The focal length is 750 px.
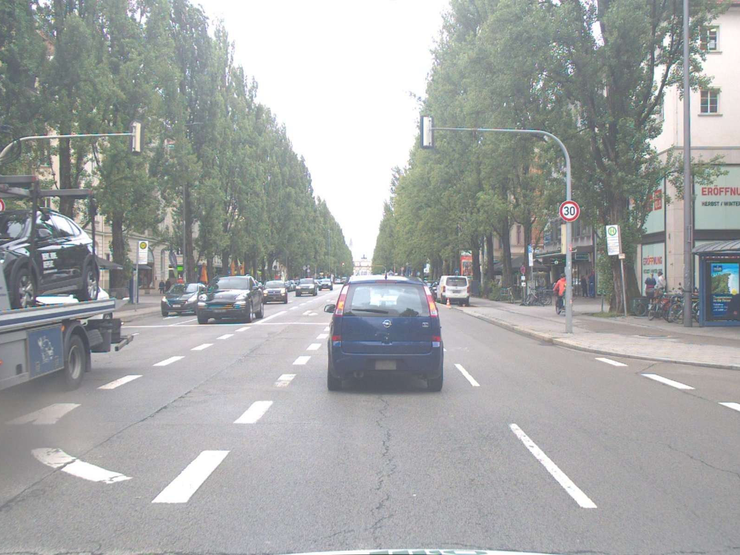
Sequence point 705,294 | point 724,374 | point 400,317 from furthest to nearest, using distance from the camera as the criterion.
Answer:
point 705,294
point 724,374
point 400,317

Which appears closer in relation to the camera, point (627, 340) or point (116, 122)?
point (627, 340)

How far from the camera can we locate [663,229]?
143 feet

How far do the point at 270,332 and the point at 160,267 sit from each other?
203 feet

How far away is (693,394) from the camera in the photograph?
34.6 feet

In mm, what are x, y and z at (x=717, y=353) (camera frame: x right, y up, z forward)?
(7583, -1577, 16128)

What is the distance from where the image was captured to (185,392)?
10.8 metres

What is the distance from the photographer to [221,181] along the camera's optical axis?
3087 inches

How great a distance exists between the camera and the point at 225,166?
3113 inches

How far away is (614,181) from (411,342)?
71.9 ft

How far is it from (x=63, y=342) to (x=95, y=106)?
1288 inches

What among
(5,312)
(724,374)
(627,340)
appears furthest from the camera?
(627,340)

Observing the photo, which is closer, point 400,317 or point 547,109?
point 400,317

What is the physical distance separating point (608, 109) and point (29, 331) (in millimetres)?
26231

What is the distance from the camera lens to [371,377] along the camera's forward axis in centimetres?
1026

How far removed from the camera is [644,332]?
21.6 m

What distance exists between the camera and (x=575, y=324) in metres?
25.5

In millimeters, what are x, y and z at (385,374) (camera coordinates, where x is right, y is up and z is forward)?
(197, -1226, 9889)

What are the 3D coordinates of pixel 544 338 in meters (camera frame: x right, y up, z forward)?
(4.90, -1.64, 20.82)

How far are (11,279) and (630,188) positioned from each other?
24929 millimetres

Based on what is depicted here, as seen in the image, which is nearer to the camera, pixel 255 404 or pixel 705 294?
pixel 255 404

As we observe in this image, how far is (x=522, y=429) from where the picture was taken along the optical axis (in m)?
7.89

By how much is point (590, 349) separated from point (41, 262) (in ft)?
38.7
